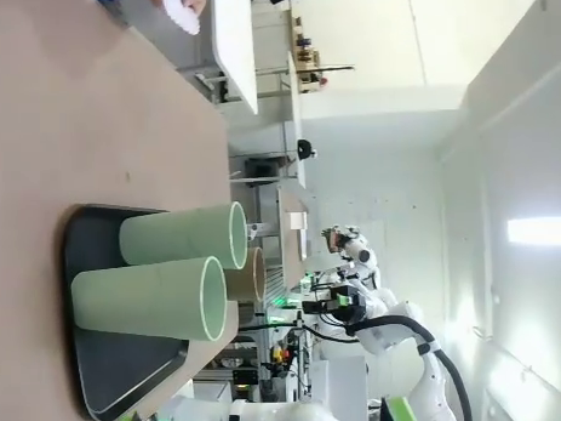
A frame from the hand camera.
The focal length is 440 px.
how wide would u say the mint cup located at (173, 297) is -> 7.2 cm
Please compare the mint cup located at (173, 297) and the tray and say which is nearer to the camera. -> the mint cup
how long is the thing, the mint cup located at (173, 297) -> 17.0 cm
